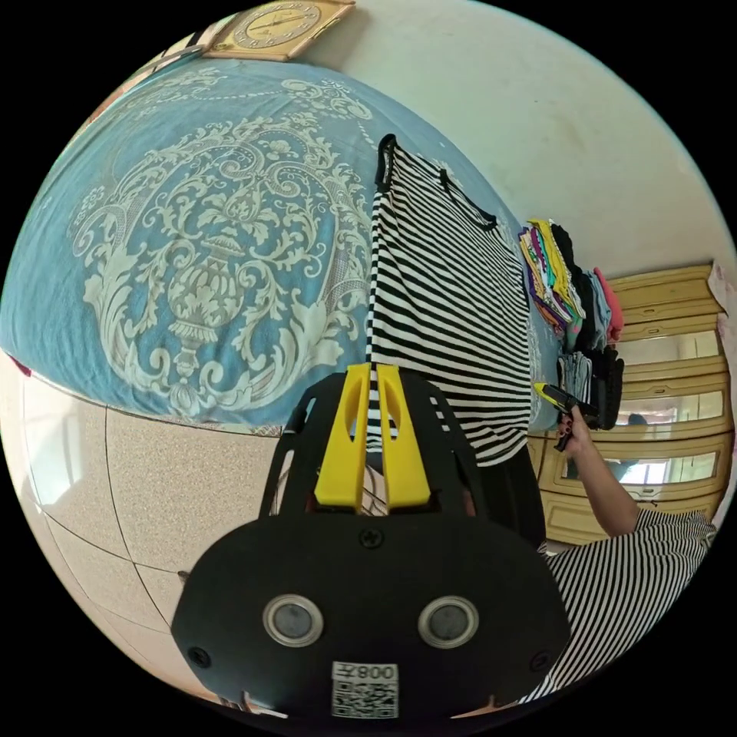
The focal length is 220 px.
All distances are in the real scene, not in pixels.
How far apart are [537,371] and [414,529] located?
0.906 metres

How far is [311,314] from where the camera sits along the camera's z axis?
22.2 cm

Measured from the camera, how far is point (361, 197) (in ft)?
0.917

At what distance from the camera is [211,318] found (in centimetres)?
16.6

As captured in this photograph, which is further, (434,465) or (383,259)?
(383,259)

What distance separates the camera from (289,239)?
0.705 ft

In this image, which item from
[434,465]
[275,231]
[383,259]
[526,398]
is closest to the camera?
[434,465]

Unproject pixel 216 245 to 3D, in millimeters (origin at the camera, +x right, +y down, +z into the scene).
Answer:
(-163, -135, 167)

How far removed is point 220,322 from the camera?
170mm

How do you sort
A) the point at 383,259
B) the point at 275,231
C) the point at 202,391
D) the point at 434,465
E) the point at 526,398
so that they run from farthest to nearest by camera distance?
the point at 526,398 → the point at 383,259 → the point at 275,231 → the point at 202,391 → the point at 434,465

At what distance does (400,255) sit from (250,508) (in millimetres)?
926

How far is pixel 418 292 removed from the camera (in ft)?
1.046

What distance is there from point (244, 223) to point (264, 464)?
0.768 meters

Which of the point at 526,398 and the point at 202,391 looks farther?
the point at 526,398

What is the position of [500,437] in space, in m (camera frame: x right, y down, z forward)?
(0.293, 0.143, 0.427)

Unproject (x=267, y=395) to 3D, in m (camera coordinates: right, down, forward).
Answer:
(-0.099, 0.020, 0.192)

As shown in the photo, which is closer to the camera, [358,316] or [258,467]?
[358,316]

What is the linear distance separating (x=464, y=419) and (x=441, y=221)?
422mm

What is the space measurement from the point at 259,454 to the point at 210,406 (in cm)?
64.2

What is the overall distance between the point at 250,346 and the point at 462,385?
33.5 cm

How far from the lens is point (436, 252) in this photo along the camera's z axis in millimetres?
363

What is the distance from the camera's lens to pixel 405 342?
29.1cm

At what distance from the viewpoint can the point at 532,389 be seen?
0.629 meters
